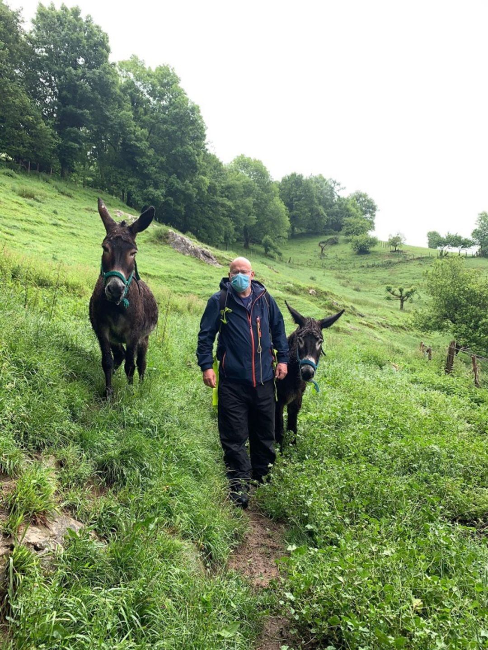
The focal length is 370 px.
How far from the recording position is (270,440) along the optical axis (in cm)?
467

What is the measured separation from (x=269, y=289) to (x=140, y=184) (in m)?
27.4

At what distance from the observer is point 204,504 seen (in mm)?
3426

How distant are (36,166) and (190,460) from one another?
128 ft

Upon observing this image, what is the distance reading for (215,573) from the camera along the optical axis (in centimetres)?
294

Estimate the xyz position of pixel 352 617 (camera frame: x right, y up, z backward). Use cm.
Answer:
(64, -174, -218)

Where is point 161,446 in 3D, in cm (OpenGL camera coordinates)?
(-89, -131, -395)

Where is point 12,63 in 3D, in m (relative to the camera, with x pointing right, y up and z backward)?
(-22.96, 25.96, -36.38)

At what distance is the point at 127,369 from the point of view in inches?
218

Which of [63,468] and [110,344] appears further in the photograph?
[110,344]

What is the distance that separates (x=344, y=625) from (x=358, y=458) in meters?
2.78

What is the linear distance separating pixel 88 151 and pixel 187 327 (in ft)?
132

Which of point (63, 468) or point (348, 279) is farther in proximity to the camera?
point (348, 279)

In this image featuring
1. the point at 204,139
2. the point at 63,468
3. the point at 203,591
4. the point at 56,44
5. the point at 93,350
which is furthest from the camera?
the point at 204,139

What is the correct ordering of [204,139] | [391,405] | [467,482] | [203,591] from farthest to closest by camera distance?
1. [204,139]
2. [391,405]
3. [467,482]
4. [203,591]

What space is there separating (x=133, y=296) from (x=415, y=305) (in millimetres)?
40954

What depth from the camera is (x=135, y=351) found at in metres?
5.46

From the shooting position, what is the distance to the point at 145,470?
11.4 feet

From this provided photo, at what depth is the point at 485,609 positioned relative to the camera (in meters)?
2.27

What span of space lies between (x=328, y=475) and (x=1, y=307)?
4997mm

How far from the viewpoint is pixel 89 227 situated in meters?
23.7

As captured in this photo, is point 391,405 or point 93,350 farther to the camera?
point 391,405

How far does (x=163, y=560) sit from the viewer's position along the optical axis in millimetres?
2578
